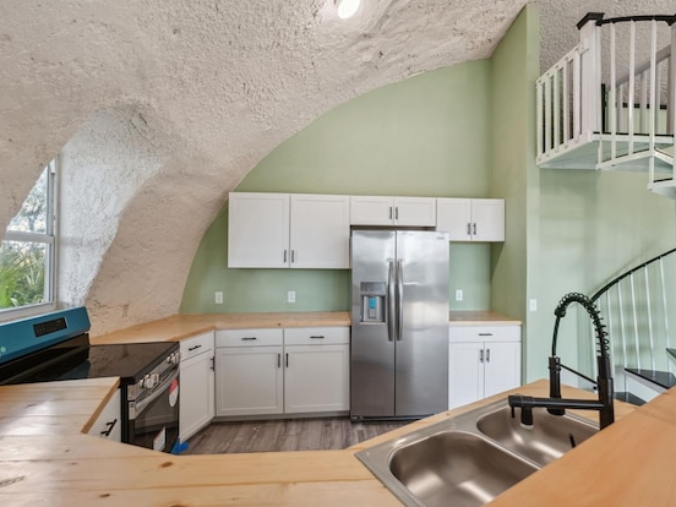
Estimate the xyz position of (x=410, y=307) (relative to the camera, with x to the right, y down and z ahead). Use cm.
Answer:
(65, 47, 287)

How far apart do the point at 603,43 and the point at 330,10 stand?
3073 millimetres

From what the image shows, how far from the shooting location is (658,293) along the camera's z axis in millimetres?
3232

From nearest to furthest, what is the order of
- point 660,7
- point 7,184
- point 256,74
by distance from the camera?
1. point 7,184
2. point 256,74
3. point 660,7

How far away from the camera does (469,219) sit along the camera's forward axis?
3.23 meters

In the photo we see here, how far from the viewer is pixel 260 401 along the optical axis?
2934 millimetres

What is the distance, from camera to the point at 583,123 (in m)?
2.35

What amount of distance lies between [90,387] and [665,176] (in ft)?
15.6

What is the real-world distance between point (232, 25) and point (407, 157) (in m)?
2.21

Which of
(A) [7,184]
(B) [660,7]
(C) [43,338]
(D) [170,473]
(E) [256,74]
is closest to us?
(D) [170,473]

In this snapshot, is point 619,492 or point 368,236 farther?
point 368,236

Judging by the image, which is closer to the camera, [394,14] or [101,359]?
[101,359]

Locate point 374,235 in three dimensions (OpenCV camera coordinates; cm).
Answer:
(32, -16, 288)

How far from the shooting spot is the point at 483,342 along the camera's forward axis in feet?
9.58

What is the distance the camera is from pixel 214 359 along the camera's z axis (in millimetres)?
2931

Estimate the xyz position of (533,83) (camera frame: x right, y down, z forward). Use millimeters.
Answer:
(1744, -1509, 2845)

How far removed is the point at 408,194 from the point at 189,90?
2.29 metres

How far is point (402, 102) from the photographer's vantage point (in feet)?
11.7

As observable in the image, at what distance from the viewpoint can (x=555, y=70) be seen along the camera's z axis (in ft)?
8.46

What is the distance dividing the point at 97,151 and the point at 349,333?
2272mm

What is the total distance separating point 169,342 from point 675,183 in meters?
3.59

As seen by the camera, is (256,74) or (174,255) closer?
(256,74)

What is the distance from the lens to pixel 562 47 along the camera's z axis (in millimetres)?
3261
